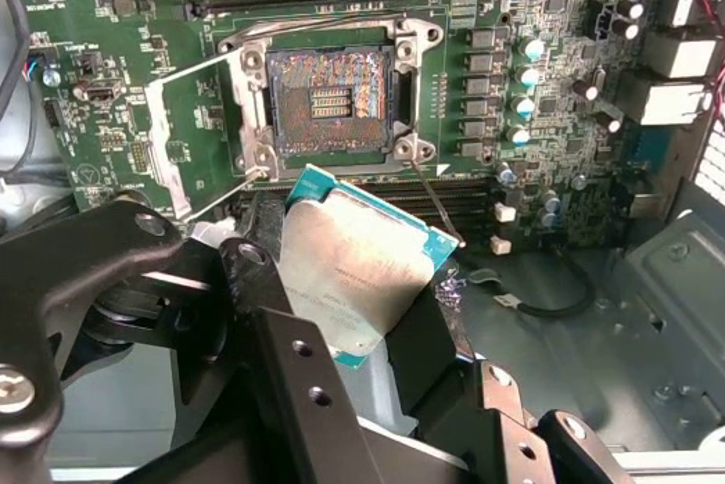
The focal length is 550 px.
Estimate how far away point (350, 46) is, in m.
0.250
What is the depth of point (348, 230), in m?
0.135
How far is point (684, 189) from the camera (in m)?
0.254
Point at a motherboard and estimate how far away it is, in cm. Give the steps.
Location: (198, 82)
Opposite edges: (45, 104), (635, 104)
Span in pixels = 635 - 45 = 590 px
Actual span ~ 28.2 cm
Depth = focal length * actual span / span in pixels = 550 * 28.2 / 590 = 26.3 cm
